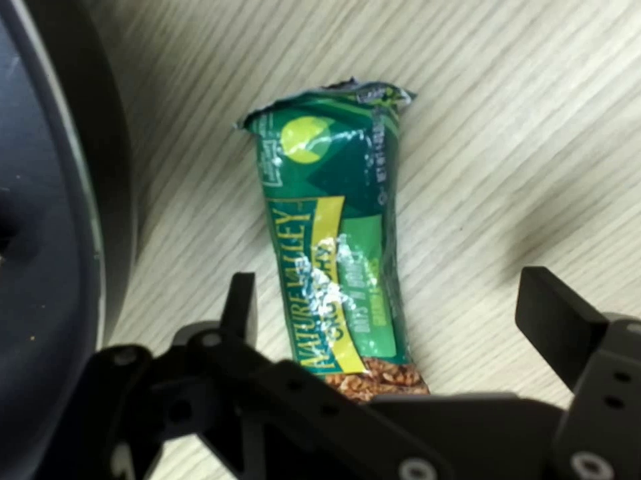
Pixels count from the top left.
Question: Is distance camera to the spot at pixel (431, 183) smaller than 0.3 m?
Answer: Yes.

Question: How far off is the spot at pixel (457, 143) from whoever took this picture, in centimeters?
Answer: Approx. 16.3 cm.

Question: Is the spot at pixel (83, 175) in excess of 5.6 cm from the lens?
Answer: Yes.

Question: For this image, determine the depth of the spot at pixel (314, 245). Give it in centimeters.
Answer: Approx. 14.9 cm.

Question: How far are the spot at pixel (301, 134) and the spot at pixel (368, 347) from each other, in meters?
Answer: Approx. 0.073 m.

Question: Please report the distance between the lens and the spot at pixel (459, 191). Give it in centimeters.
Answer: Approx. 17.0 cm.

